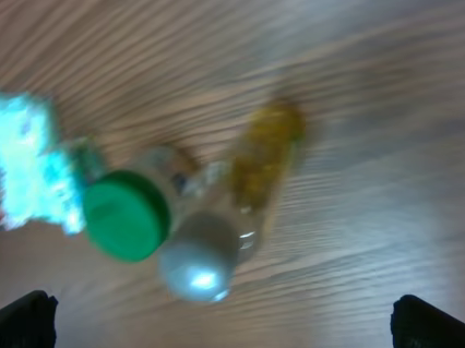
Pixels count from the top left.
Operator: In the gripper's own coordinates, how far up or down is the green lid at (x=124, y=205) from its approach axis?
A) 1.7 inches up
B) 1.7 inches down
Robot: B) 1.7 inches down
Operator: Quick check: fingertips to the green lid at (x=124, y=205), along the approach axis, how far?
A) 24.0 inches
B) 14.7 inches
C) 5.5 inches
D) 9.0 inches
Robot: C) 5.5 inches
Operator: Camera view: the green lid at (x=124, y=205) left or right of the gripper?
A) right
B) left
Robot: B) left
